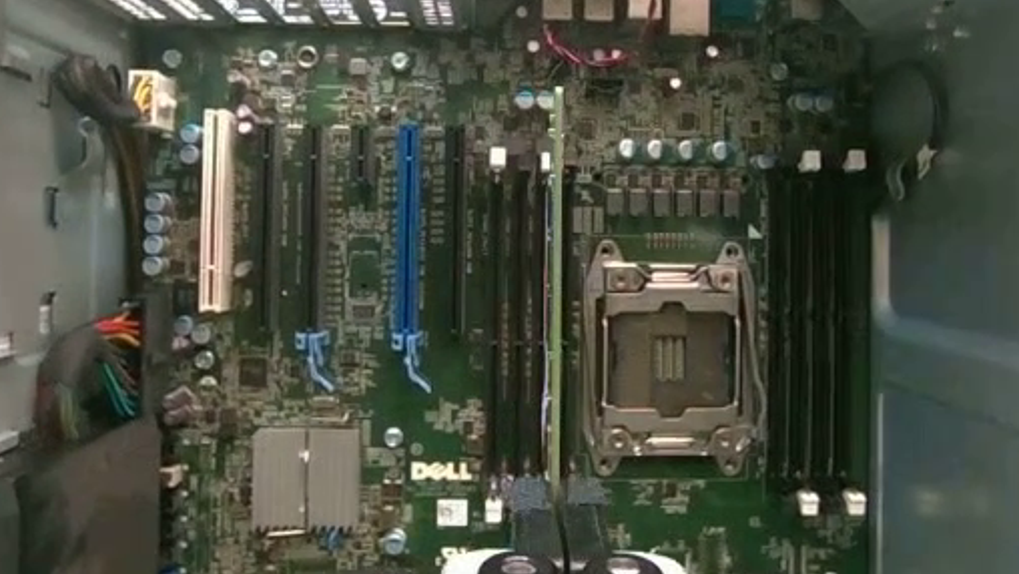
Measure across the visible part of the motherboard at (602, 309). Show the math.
Physical size ≈ 30.4 cm
Edge pixels: (175, 334), (866, 294)
Size in pixels = √((866 - 175)² + (334 - 294)²) = 692 px
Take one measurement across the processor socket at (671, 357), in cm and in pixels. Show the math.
Physical size ≈ 8.3 cm
Edge pixels: (671, 265), (671, 456)
Size in pixels = 456 - 265 = 191 px
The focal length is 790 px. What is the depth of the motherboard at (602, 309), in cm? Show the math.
Distance = focal length × physical size / size in pixels = 790 × 30.4 / 692 = 34.7 cm
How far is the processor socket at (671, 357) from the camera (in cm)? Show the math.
Distance = focal length × physical size / size in pixels = 790 × 8.3 / 191 = 34.3 cm
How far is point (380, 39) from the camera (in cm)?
35.2
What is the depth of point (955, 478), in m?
0.290
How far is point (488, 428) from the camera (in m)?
0.344
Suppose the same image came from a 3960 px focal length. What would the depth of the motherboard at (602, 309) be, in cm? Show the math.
Distance = focal length × physical size / size in pixels = 3960 × 30.4 / 692 = 174.0 cm
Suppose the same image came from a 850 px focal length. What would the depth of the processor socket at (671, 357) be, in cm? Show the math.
Distance = focal length × physical size / size in pixels = 850 × 8.3 / 191 = 36.9 cm
